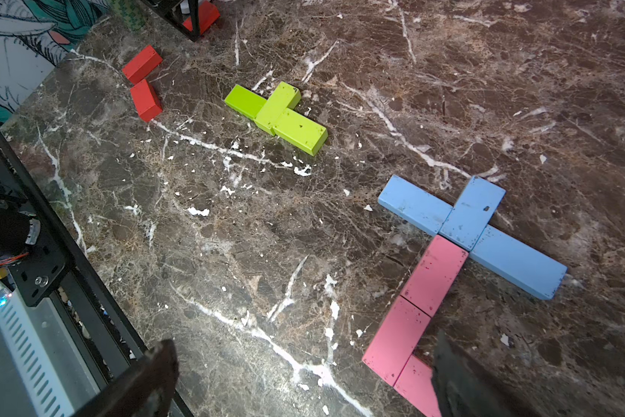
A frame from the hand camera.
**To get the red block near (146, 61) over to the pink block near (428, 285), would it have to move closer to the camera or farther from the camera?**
closer

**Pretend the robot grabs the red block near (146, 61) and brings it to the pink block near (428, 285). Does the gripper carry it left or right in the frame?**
right

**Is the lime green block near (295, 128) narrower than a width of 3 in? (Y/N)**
Y

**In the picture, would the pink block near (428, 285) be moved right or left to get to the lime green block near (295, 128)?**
left

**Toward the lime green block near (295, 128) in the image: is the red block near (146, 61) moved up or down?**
down

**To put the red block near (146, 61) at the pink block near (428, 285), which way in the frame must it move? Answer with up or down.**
down

